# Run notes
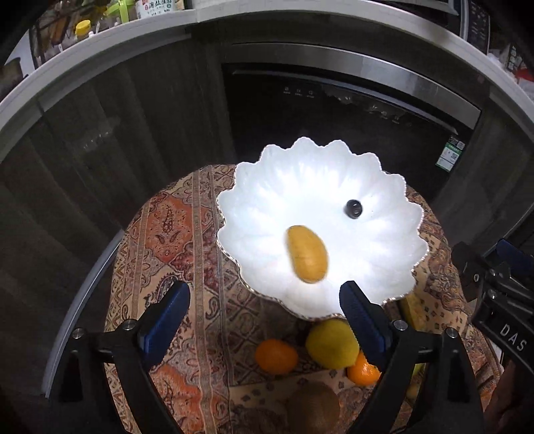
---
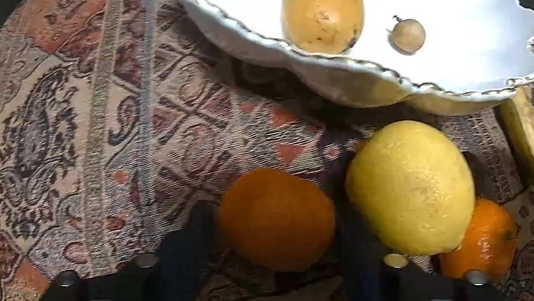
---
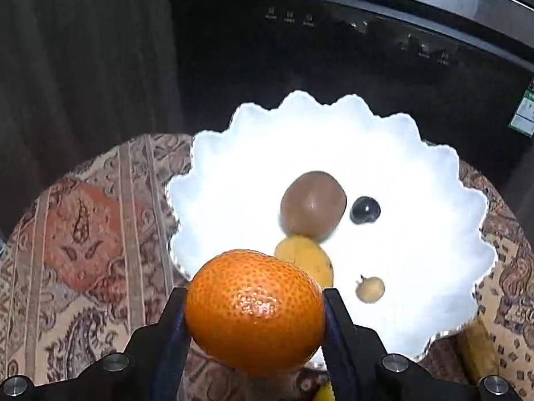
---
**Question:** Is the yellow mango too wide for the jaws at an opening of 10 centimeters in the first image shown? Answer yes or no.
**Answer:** No.

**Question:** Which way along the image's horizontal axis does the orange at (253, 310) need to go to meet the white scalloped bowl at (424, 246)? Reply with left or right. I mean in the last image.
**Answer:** right

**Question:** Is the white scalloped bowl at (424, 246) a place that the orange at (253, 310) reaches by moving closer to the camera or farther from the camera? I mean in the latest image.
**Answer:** farther

